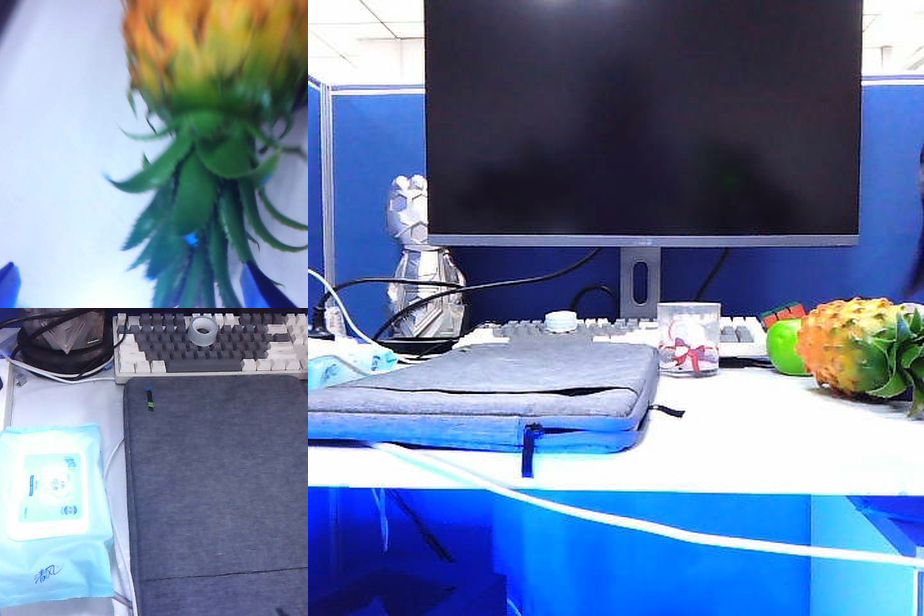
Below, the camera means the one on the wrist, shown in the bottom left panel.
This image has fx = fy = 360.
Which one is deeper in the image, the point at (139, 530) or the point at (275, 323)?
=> the point at (275, 323)
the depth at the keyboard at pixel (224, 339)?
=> 22.9 inches
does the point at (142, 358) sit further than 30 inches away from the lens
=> no
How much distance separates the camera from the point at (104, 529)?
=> 13.8 inches
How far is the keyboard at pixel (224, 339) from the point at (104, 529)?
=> 15.2 inches
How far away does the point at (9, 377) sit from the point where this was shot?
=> 20.4 inches
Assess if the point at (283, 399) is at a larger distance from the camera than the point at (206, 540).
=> yes
